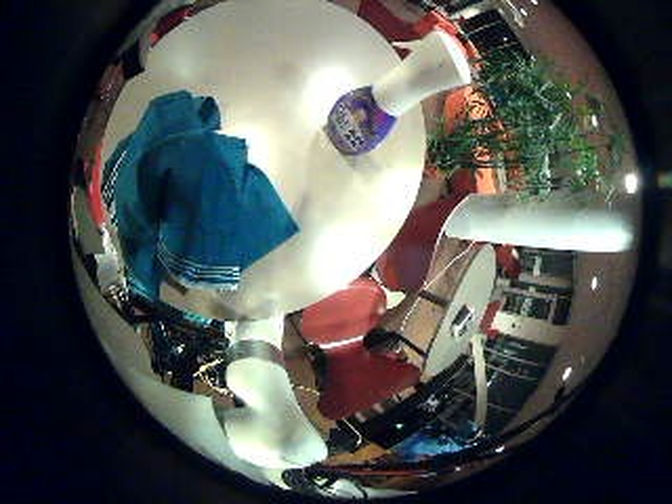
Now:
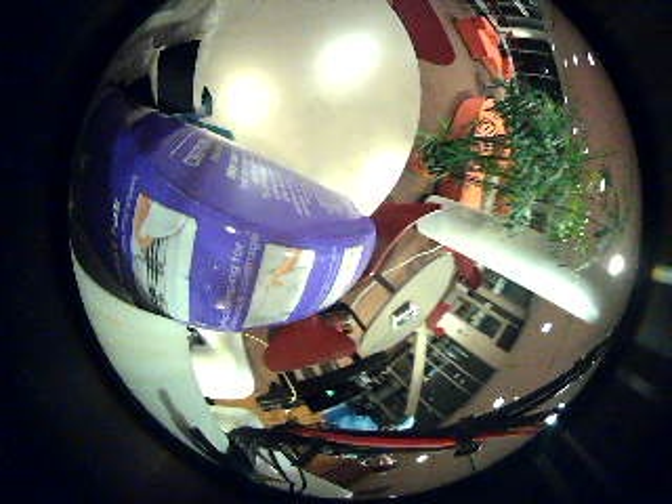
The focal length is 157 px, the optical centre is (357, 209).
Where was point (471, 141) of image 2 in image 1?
[469, 126]
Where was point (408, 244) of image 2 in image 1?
[440, 252]
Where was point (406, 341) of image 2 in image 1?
[463, 354]
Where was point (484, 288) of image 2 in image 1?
[524, 275]
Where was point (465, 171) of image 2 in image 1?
[473, 156]
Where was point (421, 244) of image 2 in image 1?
[452, 249]
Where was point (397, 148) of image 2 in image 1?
[414, 138]
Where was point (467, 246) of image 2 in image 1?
[500, 232]
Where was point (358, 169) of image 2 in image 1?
[384, 164]
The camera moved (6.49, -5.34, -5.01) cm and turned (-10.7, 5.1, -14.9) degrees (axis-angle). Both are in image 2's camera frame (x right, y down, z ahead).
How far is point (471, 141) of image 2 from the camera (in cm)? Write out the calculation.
In image 1: (469, 126)
Lens distortion: too large to triangulate
Estimated depth ≈ 93.8 cm
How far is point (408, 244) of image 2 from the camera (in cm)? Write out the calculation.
In image 1: (440, 252)
Lens distortion: too large to triangulate
Estimated depth ≈ 210.4 cm
